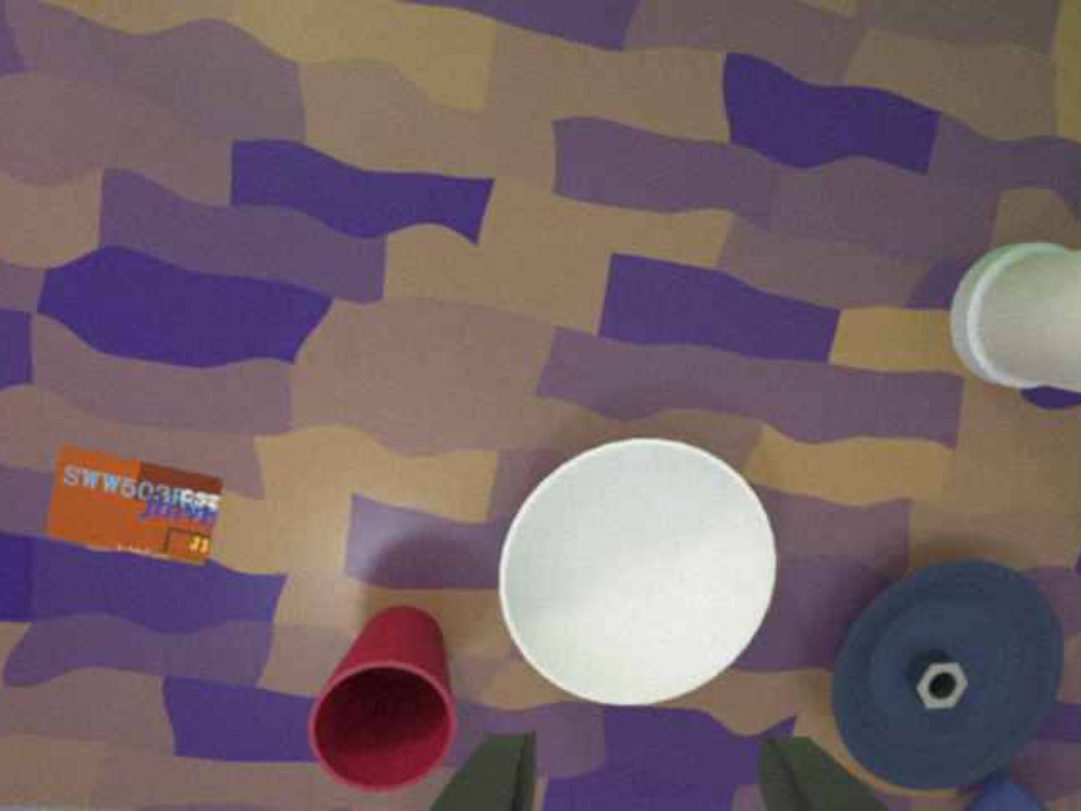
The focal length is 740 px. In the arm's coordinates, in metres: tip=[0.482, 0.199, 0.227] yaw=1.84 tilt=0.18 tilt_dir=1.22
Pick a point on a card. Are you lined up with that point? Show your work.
Card: pixel (132, 506)
Spot straight below the gripper: (537, 430)
Gap right in the picture ≈ -0.231 m
Gap up in the picture ≈ -0.036 m
Picture right, in the arm's axes = (cos(yaw), sin(yaw)) = (cos(1.84), sin(1.84)) = (-0.266, 0.964)
Picture up, in the arm's axes = (-sin(yaw), cos(yaw)) = (-0.964, -0.266)
Move = gap right × picture right + gap up × picture up = -0.231 × (-0.266, 0.964) + (-0.036) × (-0.964, -0.266) = (0.096, -0.213) m
Target = tip + move = (0.482, 0.199) + (0.096, -0.213) = (0.578, -0.014) m
Length of the move = √(0.096² + (-0.213)²) = 0.234 m
Lined up (within 0.02 m)? 0.234 ≥ 0.02, so no
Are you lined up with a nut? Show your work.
Nut: pixel (941, 686)
Spot straight below the gripper: (537, 430)
Gap right in the picture ≈ 0.274 m
Gap up in the picture ≈ -0.185 m
Picture right, in the arm's axes = (cos(yaw), sin(yaw)) = (cos(1.84), sin(1.84)) = (-0.266, 0.964)
Picture up, in the arm's axes = (-sin(yaw), cos(yaw)) = (-0.964, -0.266)
Move = gap right × picture right + gap up × picture up = 0.274 × (-0.266, 0.964) + (-0.185) × (-0.964, -0.266) = (0.105, 0.313) m
Target = tip + move = (0.482, 0.199) + (0.105, 0.313) = (0.587, 0.512) m
Length of the move = √(0.105² + 0.313²) = 0.330 m
Lined up (within 0.02 m)? 0.330 ≥ 0.02, so no
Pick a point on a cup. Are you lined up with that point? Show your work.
Cup: pixel (387, 705)
Spot straight below the gripper: (537, 430)
Gap right in the picture ≈ -0.093 m
Gap up in the picture ≈ -0.157 m
Picture right, in the arm's axes = (cos(yaw), sin(yaw)) = (cos(1.84), sin(1.84)) = (-0.266, 0.964)
Picture up, in the arm's axes = (-sin(yaw), cos(yaw)) = (-0.964, -0.266)
Move = gap right × picture right + gap up × picture up = -0.093 × (-0.266, 0.964) + (-0.157) × (-0.964, -0.266) = (0.176, -0.048) m
Target = tip + move = (0.482, 0.199) + (0.176, -0.048) = (0.658, 0.151) m
Length of the move = √(0.176² + (-0.048)²) = 0.182 m
Lined up (within 0.02 m)? 0.182 ≥ 0.02, so no
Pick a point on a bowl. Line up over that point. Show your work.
Bowl: pixel (637, 571)
Spot straight below the gripper: (537, 430)
Gap right in the picture ≈ 0.062 m
Gap up in the picture ≈ -0.092 m
Picture right, in the arm's axes = (cos(yaw), sin(yaw)) = (cos(1.84), sin(1.84)) = (-0.266, 0.964)
Picture up, in the arm's axes = (-sin(yaw), cos(yaw)) = (-0.964, -0.266)
Move = gap right × picture right + gap up × picture up = 0.062 × (-0.266, 0.964) + (-0.092) × (-0.964, -0.266) = (0.072, 0.084) m
Target = tip + move = (0.482, 0.199) + (0.072, 0.084) = (0.554, 0.283) m
Length of the move = √(0.072² + 0.084²) = 0.111 m
Lined up before moving (within 0.02 m)? 0.111 ≥ 0.02, so no
